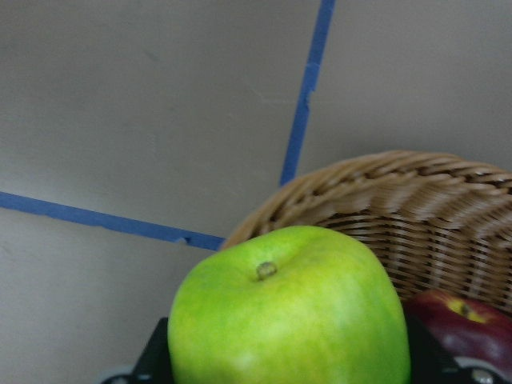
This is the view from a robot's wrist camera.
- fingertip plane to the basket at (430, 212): 83 millimeters.
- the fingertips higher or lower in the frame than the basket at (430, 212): Lower.
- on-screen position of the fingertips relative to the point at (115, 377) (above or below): Above.
